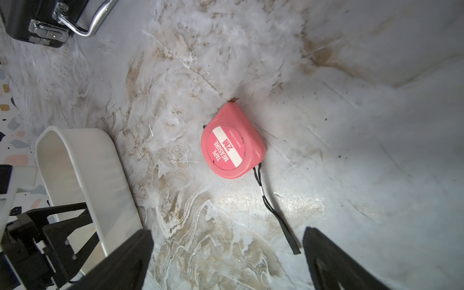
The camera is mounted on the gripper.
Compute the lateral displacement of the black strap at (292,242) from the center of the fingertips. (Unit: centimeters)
6.2 right
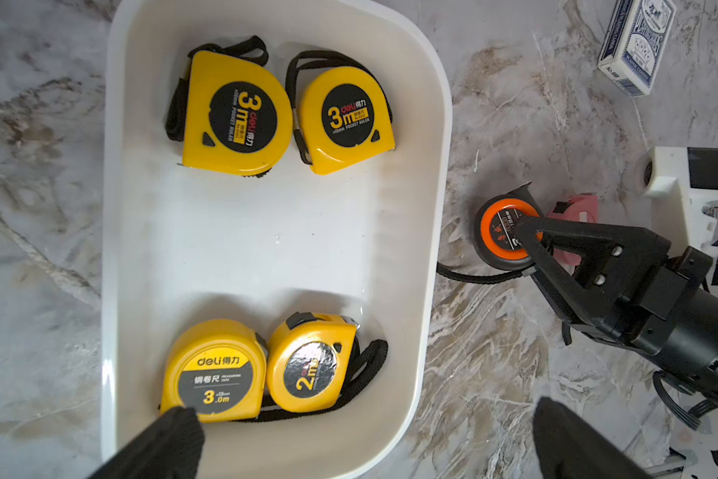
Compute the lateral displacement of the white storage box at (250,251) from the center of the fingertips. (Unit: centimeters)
7.5 left
